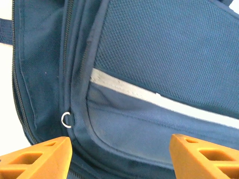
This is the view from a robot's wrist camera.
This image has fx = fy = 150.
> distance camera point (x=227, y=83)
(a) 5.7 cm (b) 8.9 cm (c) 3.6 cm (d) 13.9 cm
(d)
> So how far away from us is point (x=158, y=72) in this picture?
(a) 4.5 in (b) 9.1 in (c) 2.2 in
(a)
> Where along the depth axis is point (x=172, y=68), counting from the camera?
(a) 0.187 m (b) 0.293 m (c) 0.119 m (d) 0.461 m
(c)
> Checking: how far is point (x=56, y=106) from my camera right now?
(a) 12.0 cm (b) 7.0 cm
(a)
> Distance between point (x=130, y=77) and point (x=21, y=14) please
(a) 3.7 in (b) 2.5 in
(a)
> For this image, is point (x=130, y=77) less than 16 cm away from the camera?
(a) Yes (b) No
(a)
